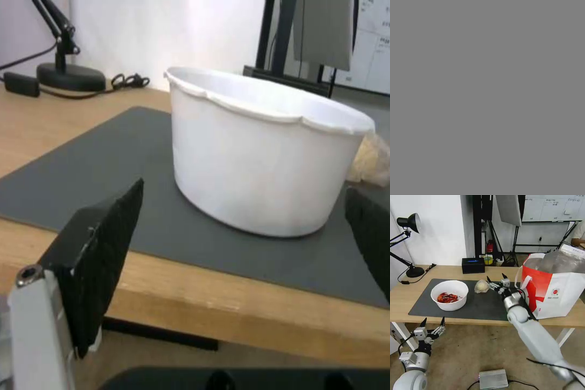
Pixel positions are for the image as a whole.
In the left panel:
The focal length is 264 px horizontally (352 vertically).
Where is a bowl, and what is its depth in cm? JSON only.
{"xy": [266, 157], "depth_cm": 21.8}
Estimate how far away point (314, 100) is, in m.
0.352
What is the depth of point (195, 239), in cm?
24.4
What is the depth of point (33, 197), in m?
0.247
